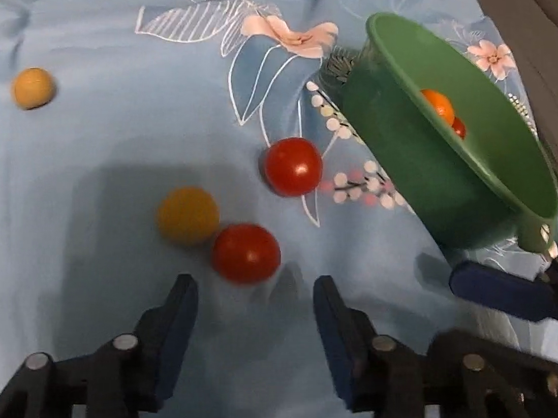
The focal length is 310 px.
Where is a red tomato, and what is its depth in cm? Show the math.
Location: (244, 252)
Opposite edges: (212, 253), (280, 253)
Size in pixels = 280 - 212 = 68 px
Real size ≈ 2.9 cm
Distance = focal length · real size / size in pixels = 310 · 2.9 / 68 = 13.2 cm
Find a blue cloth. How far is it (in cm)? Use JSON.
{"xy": [6, 236], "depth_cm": 10.8}
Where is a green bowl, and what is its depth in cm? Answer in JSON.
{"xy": [484, 188], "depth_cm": 12.4}
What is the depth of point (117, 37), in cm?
16.7
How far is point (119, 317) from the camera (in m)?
0.112
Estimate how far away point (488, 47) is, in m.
0.468
